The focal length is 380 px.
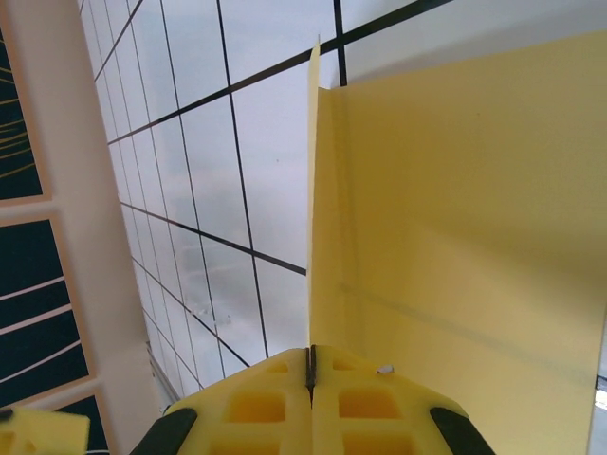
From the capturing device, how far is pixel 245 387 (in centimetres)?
7.1

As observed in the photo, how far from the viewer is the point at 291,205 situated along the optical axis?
19.0cm

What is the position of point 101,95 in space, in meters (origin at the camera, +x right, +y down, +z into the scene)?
(-0.313, -0.212, 0.577)

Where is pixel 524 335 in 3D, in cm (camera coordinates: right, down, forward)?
(6.2, 2.9, 10.4)

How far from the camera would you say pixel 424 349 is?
136 millimetres

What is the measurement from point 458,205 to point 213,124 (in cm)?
18.4

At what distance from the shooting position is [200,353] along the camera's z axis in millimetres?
412

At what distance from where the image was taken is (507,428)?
0.115 meters

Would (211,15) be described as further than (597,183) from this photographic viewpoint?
Yes

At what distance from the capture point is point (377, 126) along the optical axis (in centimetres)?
13.2

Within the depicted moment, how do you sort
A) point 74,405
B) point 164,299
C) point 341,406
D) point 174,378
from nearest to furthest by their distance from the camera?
point 341,406
point 164,299
point 174,378
point 74,405

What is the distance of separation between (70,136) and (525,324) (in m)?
0.725

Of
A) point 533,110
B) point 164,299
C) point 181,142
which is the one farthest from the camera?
point 164,299

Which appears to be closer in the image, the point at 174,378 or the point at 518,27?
the point at 518,27

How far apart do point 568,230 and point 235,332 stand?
25.5 centimetres

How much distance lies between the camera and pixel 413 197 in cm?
12.6

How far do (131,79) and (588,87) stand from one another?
0.432 m

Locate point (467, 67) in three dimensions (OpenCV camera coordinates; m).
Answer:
(0.045, -0.045, 0.101)

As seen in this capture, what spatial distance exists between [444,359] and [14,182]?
713mm

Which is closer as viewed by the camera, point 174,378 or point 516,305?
point 516,305

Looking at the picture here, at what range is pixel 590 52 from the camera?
79 millimetres

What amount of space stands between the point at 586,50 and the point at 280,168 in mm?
133

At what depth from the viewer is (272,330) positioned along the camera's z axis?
24.1cm
